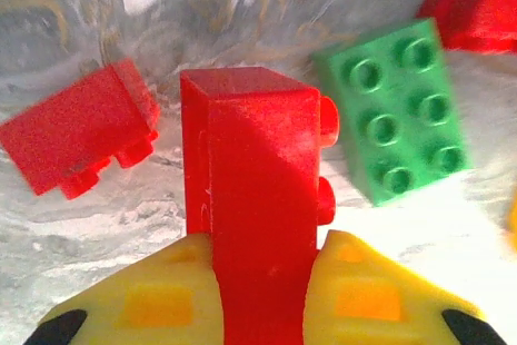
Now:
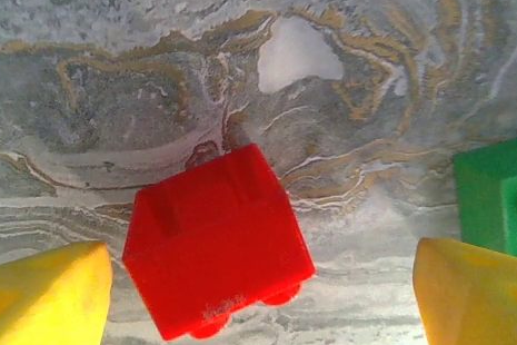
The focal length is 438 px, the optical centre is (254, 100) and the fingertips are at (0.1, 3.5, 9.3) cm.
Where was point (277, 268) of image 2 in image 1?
[120, 129]
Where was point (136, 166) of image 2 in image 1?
[33, 86]
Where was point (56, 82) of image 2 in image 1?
out of view
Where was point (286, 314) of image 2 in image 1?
[183, 207]
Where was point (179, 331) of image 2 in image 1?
[47, 186]
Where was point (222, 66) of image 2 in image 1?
out of view
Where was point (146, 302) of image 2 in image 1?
[17, 165]
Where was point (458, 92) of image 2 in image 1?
out of view
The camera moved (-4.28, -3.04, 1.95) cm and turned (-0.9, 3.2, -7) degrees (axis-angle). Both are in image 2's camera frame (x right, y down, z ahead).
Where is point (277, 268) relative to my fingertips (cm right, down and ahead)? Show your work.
Same point in image 1: (120, 129)
Lens distortion: small
Corrected for the turn = (120, 129) rotated by (0.9, -3.2, 7) degrees = (91, 104)
Shift in x = 91 - 277 = -186 px
Pixels from centre = 91 - 254 = -163 px
Depth = (focal length × move right - pixels from centre × move ahead) / shift = (438 × (-4.28) - (-163) × 1.95) / (-186) = (-1874.64 - (-317.85)) / (-186) = -1556.79 / (-186) = 8.4 cm
Right of the camera = (x - centre x) × depth / focal length = (277 - 254) × 8.4 / 438 = 0.4 cm
Down from the camera = (y - centre y) × depth / focal length = (268 - 100) × 8.4 / 438 = 3.2 cm
From the fingertips = (right, down, depth) - fingertips = (0.4, 3.2, 8.4) - (0.1, 3.5, 9.3) = (0.3, -0.3, -0.9) cm
Would closing now pinch that exact spot? yes
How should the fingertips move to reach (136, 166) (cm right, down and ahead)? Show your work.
Same point in image 1: (33, 86)
Lens distortion: small
Corrected for the turn = (33, 86) rotated by (0.9, -3.2, 7) degrees = (5, 49)
Shift in x = 5 - 136 = -131 px
Pixels from centre = 5 - 254 = -249 px
Depth = (focal length × move right - pixels from centre × move ahead) / shift = (438 × (-4.28) - (-249) × 1.95) / (-131) = (-1874.64 - (-485.55)) / (-131) = -1389.09 / (-131) = 10.6 cm
Right of the camera = (x - centre x) × depth / focal length = (136 - 254) × 10.6 / 438 = -2.9 cm
Down from the camera = (y - centre y) × depth / focal length = (166 - 100) × 10.6 / 438 = 1.6 cm
From the fingertips = (right, down, depth) - fingertips = (-2.9, 1.6, 10.6) - (0.1, 3.5, 9.3) = (-3.0, -1.9, 1.3) cm
Would closing now pinch that exact spot? no
